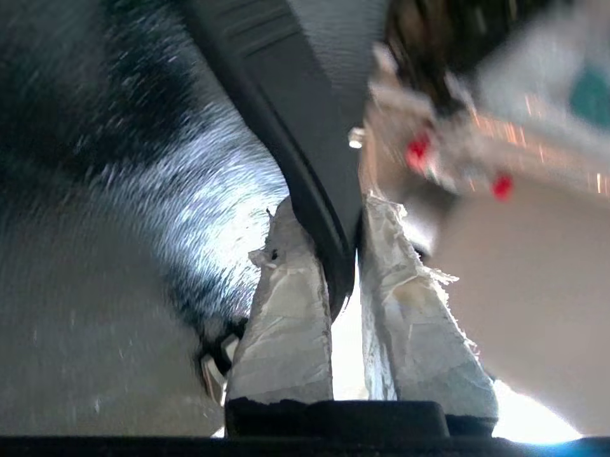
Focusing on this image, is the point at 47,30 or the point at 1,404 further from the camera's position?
the point at 1,404

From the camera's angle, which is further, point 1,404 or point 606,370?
point 606,370

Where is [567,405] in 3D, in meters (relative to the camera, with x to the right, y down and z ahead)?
(0.379, 0.256, 0.584)

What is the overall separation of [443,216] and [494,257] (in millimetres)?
100

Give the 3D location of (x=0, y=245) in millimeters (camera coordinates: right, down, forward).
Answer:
(-132, 7, 175)

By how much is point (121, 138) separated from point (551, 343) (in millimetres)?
631

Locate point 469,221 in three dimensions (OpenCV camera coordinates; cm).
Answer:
(25.3, -1.0, 62.6)

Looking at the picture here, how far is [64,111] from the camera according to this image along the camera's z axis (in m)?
0.170

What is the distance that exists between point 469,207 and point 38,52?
59.8cm

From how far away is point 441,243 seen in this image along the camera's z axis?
0.660 meters

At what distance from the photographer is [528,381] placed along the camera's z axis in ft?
1.962

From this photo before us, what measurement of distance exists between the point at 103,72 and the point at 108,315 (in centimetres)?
13.3

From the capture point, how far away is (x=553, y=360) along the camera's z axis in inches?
23.21

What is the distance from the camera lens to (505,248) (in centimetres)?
60.4

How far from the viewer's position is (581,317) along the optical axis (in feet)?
1.878

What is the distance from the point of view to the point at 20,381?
22.0cm

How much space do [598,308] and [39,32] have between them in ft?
2.228

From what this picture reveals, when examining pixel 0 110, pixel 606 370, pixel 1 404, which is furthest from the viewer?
pixel 606 370

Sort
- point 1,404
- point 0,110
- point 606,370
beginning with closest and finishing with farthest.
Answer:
point 0,110
point 1,404
point 606,370

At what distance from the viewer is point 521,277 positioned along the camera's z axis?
1.960 ft

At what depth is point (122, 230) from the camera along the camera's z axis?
224mm

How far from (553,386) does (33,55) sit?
704mm
